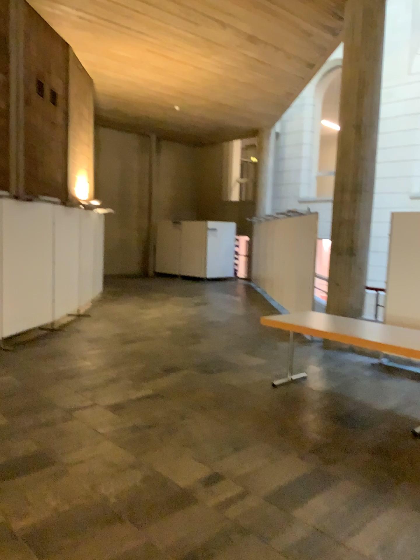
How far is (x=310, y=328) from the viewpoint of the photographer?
458 cm

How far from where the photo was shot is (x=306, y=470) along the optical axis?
10.5 feet

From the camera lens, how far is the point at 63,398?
432 centimetres

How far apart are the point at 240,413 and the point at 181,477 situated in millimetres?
1195

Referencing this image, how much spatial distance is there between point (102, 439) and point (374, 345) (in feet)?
7.81

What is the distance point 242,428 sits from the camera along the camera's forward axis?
12.5 ft

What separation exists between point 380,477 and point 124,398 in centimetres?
232

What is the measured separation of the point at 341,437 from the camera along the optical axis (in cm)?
374

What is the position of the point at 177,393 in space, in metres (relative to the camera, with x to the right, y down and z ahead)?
(-0.31, 1.17, 4.54)

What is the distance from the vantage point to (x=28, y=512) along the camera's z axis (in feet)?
8.56

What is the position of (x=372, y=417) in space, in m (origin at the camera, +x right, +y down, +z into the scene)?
(1.47, 1.30, 4.20)

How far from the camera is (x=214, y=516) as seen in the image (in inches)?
104

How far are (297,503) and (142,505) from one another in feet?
3.04

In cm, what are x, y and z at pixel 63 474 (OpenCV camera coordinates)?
(-94, 130, 302)

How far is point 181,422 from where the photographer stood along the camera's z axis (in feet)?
12.8

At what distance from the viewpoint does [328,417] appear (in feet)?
13.6
